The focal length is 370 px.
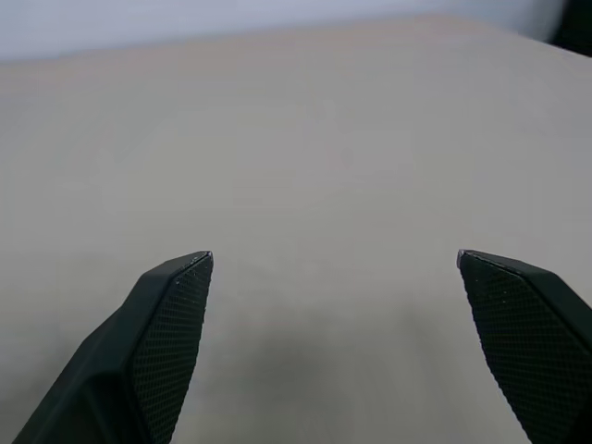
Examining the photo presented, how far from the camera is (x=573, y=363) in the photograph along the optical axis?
62mm

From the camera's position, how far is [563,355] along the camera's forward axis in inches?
2.53

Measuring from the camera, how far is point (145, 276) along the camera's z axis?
0.251 feet

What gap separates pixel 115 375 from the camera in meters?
0.06

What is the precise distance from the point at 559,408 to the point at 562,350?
0.037 feet

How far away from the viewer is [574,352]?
62mm

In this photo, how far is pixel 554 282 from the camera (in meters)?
0.07

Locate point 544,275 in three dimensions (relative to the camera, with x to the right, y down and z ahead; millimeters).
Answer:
(52, 11, 75)

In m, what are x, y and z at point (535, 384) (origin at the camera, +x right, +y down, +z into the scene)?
(0.047, 0.032, 0.072)

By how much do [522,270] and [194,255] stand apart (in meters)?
0.08

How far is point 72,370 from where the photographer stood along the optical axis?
57mm

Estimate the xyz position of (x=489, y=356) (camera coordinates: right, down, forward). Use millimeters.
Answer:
(47, 33, 88)

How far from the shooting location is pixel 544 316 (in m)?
0.07

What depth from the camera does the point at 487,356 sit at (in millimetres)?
89
